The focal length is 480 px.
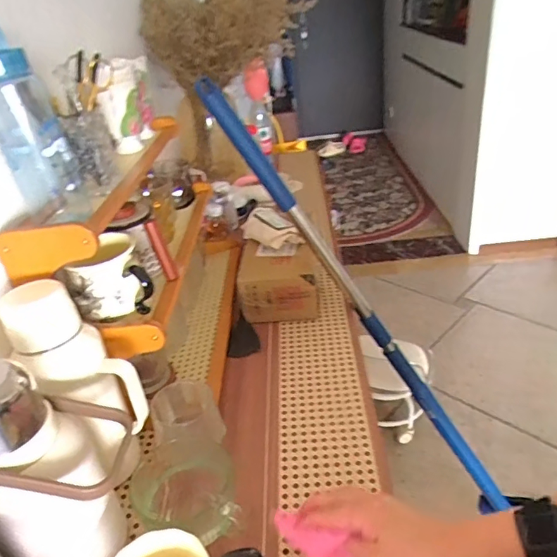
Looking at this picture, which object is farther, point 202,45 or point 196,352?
point 202,45

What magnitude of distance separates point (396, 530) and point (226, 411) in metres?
0.29

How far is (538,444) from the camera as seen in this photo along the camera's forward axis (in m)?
1.36

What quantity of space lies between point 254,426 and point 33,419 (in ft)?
1.00

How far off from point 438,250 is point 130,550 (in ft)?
6.97

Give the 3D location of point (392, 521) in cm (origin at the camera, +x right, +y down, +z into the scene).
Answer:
(10.1, 21.5, 42.3)

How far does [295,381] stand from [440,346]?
3.948ft

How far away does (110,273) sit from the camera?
0.55 meters

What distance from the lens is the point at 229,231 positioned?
102.0cm

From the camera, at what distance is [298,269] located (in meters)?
0.77

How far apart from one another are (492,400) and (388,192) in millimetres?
1347

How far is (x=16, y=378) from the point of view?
0.39 meters

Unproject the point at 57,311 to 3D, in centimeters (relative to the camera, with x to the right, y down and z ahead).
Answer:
(-21.6, 3.2, 46.9)

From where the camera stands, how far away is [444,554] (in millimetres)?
400

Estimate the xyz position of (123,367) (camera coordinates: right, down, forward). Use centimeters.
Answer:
(-16.6, 9.5, 51.1)

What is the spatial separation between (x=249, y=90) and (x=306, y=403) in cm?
85.2

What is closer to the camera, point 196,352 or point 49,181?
point 49,181

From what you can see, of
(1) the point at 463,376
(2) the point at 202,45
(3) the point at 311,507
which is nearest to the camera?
(3) the point at 311,507

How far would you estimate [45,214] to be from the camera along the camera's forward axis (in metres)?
0.51

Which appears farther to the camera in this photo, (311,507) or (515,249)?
(515,249)

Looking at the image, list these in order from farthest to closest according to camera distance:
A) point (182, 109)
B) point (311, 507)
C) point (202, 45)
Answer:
point (182, 109) > point (202, 45) > point (311, 507)

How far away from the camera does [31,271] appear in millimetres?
501

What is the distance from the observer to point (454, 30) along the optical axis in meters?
1.54
